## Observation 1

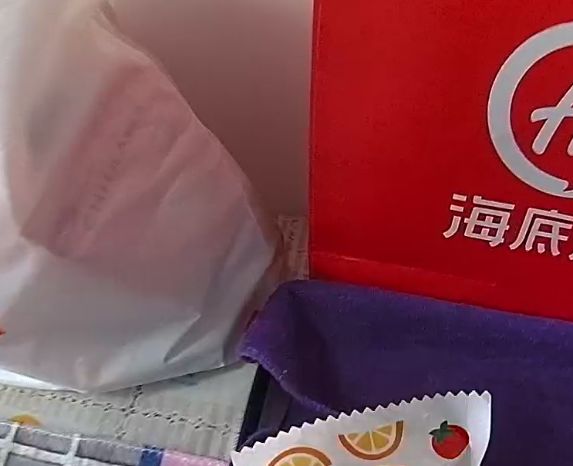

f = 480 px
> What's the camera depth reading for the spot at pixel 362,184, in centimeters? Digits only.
21.6
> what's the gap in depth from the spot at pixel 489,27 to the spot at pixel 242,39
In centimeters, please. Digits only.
12.2
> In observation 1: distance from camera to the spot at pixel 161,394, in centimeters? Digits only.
24.0
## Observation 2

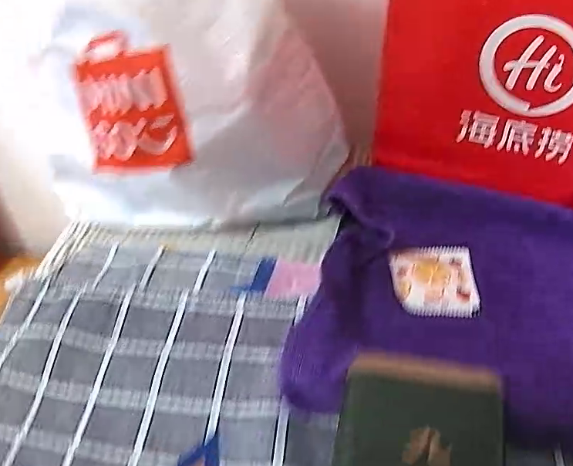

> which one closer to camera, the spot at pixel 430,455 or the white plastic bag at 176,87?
spot at pixel 430,455
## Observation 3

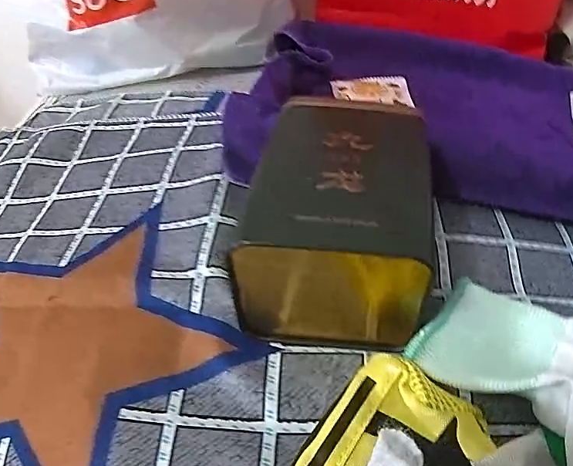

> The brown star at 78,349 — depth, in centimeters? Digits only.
21.2
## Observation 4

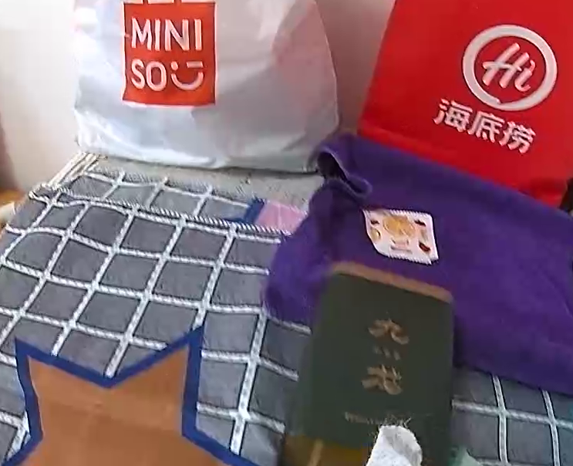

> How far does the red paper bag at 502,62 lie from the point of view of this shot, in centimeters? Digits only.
37.8
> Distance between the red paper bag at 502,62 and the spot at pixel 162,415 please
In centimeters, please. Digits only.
38.7
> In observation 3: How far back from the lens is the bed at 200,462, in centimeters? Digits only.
16.9
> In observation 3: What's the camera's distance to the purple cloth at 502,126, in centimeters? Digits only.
35.1
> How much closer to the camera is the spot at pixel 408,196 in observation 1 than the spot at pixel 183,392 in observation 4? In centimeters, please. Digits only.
5.1
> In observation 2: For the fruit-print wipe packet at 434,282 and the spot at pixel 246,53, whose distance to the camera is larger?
fruit-print wipe packet at 434,282
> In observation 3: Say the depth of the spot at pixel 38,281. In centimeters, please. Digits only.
24.6
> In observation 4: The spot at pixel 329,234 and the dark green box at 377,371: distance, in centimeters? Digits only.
15.6
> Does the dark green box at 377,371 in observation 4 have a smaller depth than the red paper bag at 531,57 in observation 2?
Yes
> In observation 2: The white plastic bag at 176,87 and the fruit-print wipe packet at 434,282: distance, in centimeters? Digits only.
22.2
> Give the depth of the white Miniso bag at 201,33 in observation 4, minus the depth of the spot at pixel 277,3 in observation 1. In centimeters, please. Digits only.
6.8
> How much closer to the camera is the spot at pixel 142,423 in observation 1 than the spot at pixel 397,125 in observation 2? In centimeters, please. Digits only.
15.0
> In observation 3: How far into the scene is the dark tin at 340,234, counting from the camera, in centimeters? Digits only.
17.4
